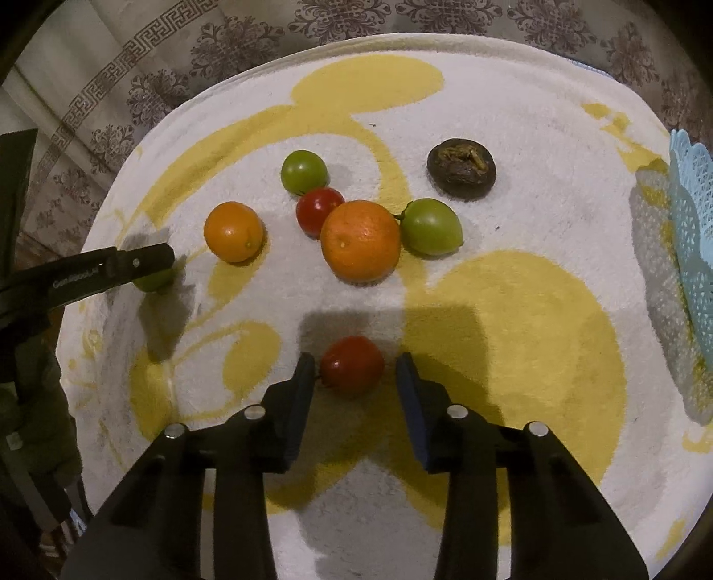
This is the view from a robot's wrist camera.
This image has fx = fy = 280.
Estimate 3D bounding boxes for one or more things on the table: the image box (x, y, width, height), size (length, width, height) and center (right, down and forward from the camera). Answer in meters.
- red tomato: [320, 336, 65, 62]; [0.026, 0.023, 0.021]; [0.000, 0.034, 0.119] m
- orange fruit: [320, 200, 81, 83]; [0.035, 0.033, 0.030]; [0.004, -0.020, 0.130] m
- green tomato: [401, 198, 62, 58]; [0.028, 0.024, 0.021]; [0.037, -0.029, 0.130] m
- dark purple fruit: [427, 138, 69, 63]; [0.038, 0.031, 0.022]; [0.059, -0.066, 0.136] m
- orange fruit: [204, 201, 61, 62]; [0.035, 0.033, 0.027]; [-0.073, -0.034, 0.156] m

